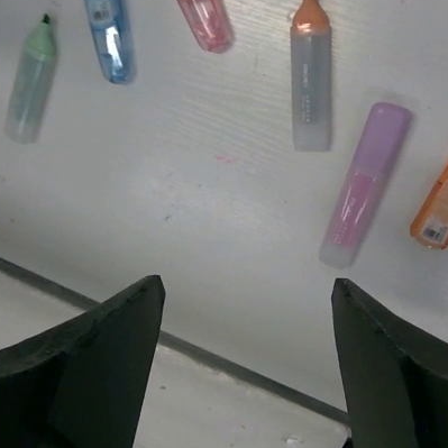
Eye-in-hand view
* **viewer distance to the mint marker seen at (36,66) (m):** 0.33
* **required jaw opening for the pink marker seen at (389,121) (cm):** 3
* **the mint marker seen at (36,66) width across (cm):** 3
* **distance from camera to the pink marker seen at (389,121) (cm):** 27
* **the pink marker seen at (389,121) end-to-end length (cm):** 12
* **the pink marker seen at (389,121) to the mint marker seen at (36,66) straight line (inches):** 10
